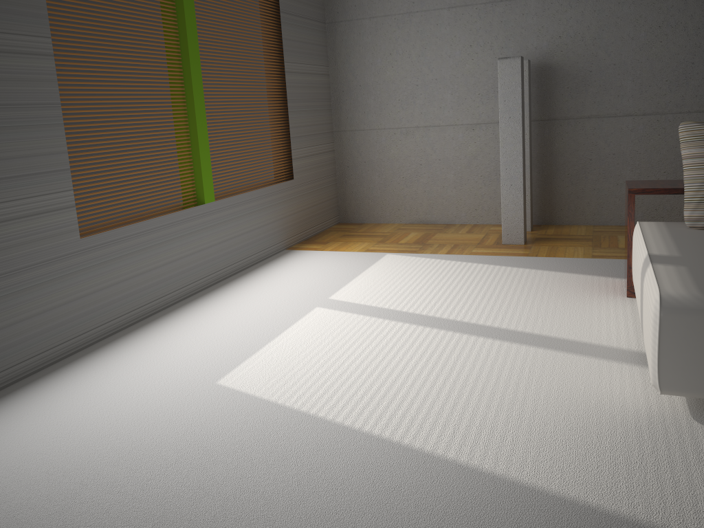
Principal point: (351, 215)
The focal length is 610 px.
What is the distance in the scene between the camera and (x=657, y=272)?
269 cm

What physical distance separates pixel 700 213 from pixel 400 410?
6.87 ft

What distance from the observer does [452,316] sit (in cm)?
382

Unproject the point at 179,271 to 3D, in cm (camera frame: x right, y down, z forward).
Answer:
(-128, 42, 451)

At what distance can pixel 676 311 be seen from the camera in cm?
239

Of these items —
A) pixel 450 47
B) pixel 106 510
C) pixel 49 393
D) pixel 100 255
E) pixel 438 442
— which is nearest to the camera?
pixel 106 510

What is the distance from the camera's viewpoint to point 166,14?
4.62 metres

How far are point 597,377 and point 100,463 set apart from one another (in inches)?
87.1

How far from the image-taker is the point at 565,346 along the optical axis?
10.7 ft

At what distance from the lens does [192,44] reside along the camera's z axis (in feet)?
15.3

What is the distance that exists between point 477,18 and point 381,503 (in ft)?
17.5

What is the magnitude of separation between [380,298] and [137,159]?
1943mm

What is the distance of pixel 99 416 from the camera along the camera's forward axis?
2.80 metres

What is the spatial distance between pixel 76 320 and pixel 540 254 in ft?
11.9

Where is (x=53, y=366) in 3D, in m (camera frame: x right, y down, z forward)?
(-1.69, 0.85, 3.45)

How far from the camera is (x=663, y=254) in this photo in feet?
9.78

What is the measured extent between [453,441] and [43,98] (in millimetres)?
2815

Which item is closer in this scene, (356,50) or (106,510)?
(106,510)

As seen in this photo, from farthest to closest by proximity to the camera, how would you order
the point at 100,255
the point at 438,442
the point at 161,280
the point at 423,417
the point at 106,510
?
the point at 161,280, the point at 100,255, the point at 423,417, the point at 438,442, the point at 106,510

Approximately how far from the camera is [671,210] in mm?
5934

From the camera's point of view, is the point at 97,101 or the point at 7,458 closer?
the point at 7,458

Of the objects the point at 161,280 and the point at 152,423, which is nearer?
the point at 152,423

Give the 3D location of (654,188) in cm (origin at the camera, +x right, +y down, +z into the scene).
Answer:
(188, -17, 378)
